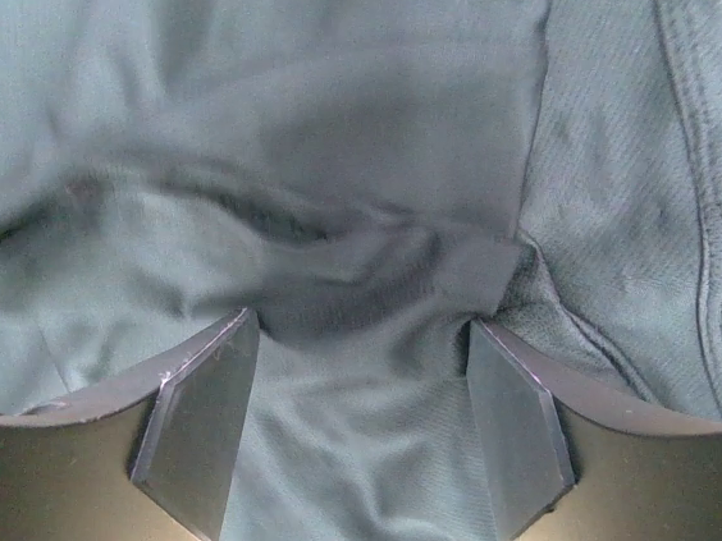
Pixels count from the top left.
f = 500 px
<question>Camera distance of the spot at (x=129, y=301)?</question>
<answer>~6.4 inches</answer>
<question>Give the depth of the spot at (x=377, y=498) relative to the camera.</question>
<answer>~6.7 inches</answer>
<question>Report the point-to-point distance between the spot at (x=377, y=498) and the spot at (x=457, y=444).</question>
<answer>~1.5 inches</answer>
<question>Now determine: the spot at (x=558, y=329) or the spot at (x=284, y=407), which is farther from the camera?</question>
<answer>The spot at (x=284, y=407)</answer>
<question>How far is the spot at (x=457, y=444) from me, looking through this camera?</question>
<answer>~6.1 inches</answer>
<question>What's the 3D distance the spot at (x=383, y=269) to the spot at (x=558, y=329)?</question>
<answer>~2.0 inches</answer>
